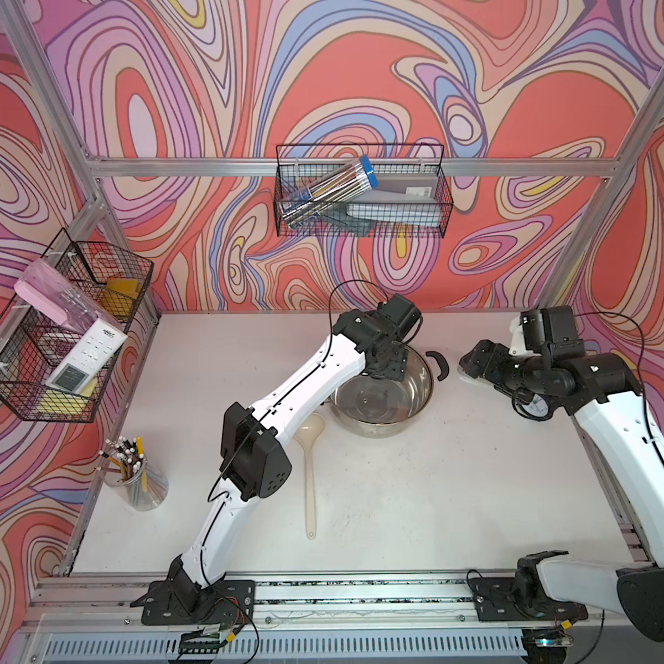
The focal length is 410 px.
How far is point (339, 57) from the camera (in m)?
0.778
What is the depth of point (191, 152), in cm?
90.8
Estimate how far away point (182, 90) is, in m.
0.816
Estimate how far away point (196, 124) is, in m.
0.863
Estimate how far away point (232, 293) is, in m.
1.218
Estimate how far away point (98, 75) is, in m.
0.786
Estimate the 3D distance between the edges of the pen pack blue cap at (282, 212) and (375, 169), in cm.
20.2
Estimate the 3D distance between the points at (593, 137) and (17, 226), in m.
1.173
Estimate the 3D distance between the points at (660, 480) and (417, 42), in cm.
81.6
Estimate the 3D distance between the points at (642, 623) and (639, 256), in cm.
73.3
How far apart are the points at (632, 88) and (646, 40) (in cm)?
8.0
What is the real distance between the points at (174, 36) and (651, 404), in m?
1.184
